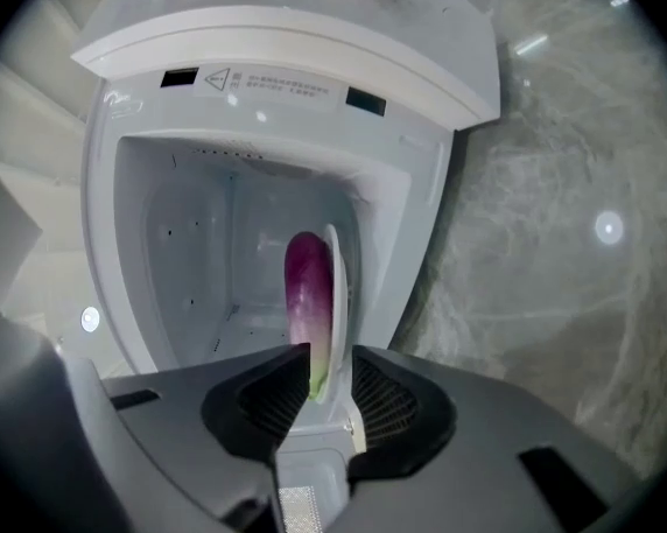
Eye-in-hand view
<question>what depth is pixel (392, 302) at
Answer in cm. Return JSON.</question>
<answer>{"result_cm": 12.4}</answer>
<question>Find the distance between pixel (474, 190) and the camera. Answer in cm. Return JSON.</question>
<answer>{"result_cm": 9.1}</answer>
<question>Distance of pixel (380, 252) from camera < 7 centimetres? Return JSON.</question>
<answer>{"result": false}</answer>
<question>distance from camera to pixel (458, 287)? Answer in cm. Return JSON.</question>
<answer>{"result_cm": 10.3}</answer>
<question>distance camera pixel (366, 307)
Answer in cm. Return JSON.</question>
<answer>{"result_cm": 13.0}</answer>
